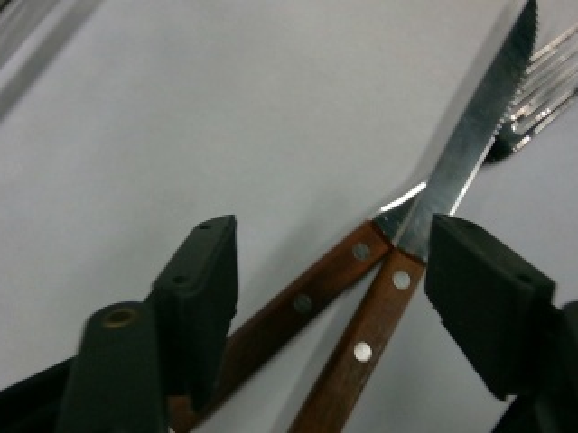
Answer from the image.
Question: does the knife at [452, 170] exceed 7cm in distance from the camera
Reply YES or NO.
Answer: YES

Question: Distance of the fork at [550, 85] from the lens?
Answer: About 14.7cm.

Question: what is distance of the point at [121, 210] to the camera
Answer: Looks like 14.4cm.

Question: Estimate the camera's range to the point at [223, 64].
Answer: It's about 14.8cm away.

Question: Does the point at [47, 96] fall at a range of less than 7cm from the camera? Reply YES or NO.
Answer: NO

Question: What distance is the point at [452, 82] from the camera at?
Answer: Maybe 14.7cm.

